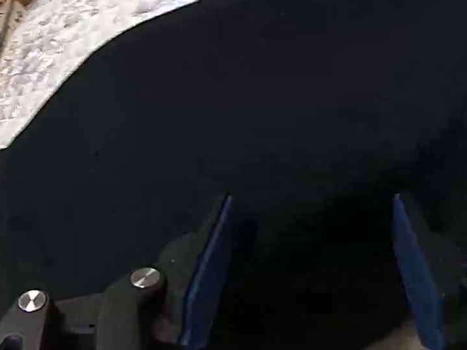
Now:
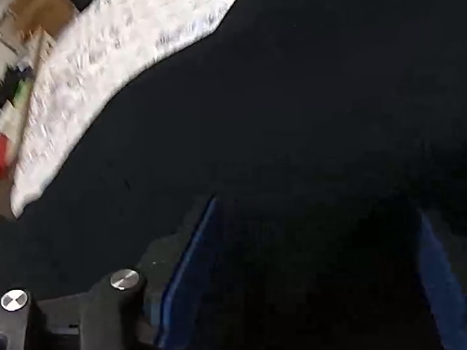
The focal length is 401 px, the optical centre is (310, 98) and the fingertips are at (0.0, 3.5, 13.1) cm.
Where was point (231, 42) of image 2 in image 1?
[214, 20]
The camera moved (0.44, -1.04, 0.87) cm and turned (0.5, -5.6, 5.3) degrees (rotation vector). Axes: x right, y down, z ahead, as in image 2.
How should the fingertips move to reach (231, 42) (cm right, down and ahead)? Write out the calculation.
In image 1: (214, 20)
Lens distortion: too large to triangulate
Depth ≈ 18.7 cm
Right of the camera = (x - centre x) × depth / focal length = (231 - 310) × 18.7 / 401 = -3.7 cm
Down from the camera = (y - centre y) × depth / focal length = (42 - 98) × 18.7 / 401 = -2.6 cm
Offset = (right, down, depth) - fingertips = (-3.7, -2.6, 18.7) - (0.0, 3.5, 13.1) = (-3.7, -6.1, 5.6) cm
Would closing now pinch that exact spot? no
